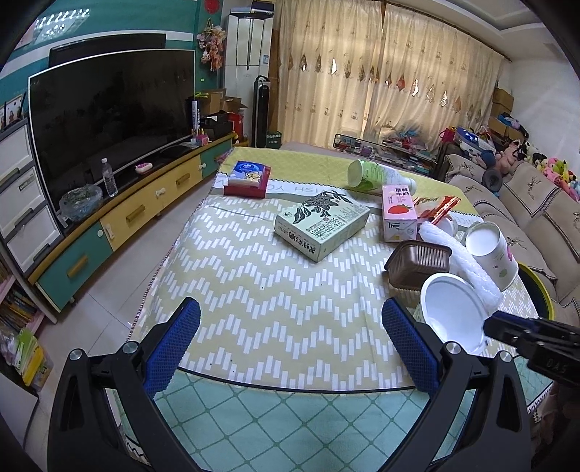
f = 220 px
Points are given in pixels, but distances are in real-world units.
Operator: Between point (x=285, y=197) and point (x=295, y=131), what's the distance?
Robot: I get 275.0 cm.
Operator: Where in the image do you see a toppled green-and-white bottle, and how far from the camera (in centimeters)?
Robot: (x=377, y=176), 37.0 cm
Operator: What's the distance from my viewpoint to the brown ribbed tray?
Robot: Maybe 19.6 cm.
Operator: Distance of the pink strawberry carton at (x=397, y=212) relative to point (x=221, y=205)?
Robot: 25.9 cm
Operator: Less than 20 cm from the camera: is that where point (x=261, y=155) is?
Robot: No.
Operator: Give me the direct distance from the red-edged box at (x=247, y=180) to point (x=247, y=71).
Robot: It's about 244.0 cm.
